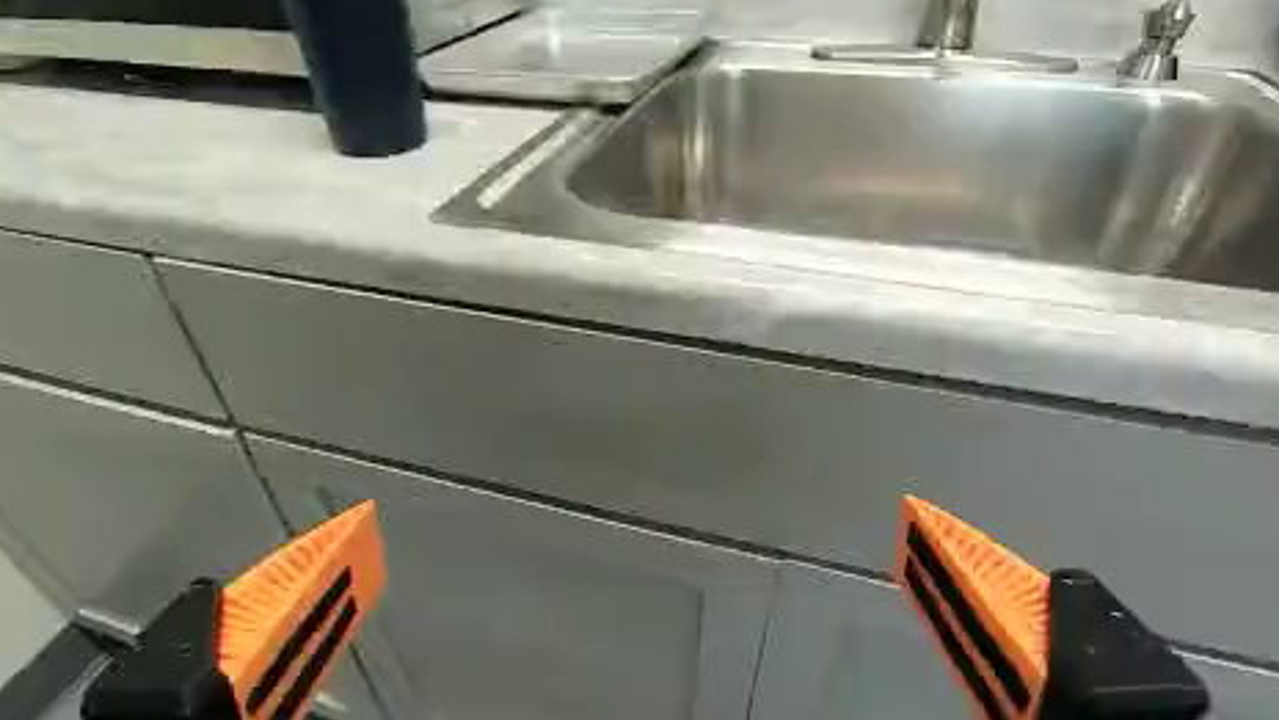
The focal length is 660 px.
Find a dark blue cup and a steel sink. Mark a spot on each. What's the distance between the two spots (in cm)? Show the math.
Dark blue cup: at (343, 15), depth ≈ 43.4 cm
Steel sink: at (1026, 194), depth ≈ 68.7 cm
Difference in the image plane ≈ 60.6 cm
Depth difference = 68.7 − 43.4 = 25.3 cm
Distance = √(difference in the image plane² + depth difference²) = √(60.6² + 25.3²) = 65.7 cm
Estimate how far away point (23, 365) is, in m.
0.606
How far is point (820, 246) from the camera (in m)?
0.363
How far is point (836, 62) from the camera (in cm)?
70.2
